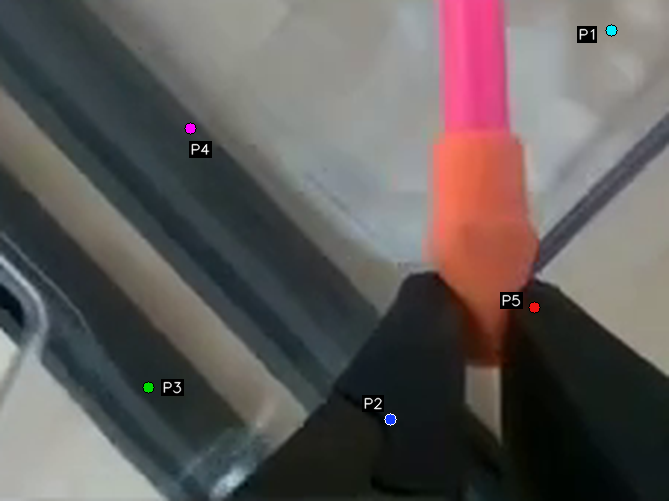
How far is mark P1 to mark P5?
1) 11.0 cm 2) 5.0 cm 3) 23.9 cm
1

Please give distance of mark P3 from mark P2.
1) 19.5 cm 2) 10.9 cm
1

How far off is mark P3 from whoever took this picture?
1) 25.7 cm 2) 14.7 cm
1

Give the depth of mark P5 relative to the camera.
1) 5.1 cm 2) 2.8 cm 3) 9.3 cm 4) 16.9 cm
3

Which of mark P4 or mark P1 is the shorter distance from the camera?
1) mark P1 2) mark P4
1

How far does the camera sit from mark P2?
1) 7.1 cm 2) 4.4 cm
1

